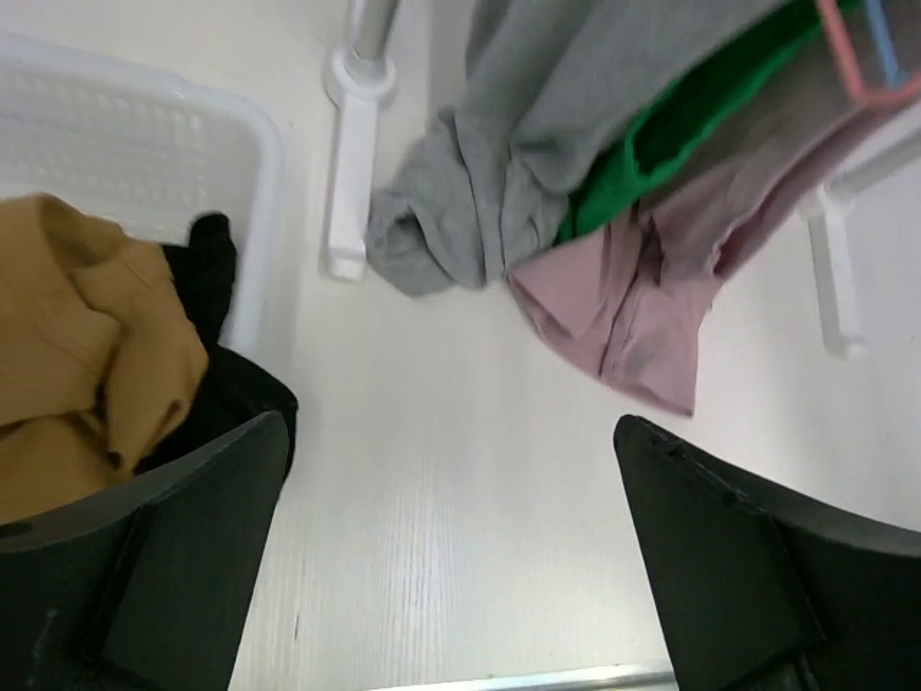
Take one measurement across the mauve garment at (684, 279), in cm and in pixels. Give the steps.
Actual size ≈ 24.1 cm
Edge pixels: (575, 363), (836, 165)
Size in pixels = √((836 − 575)² + (363 − 165)²) = 328 px
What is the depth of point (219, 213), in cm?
36.5
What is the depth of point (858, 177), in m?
0.582
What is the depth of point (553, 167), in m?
0.441
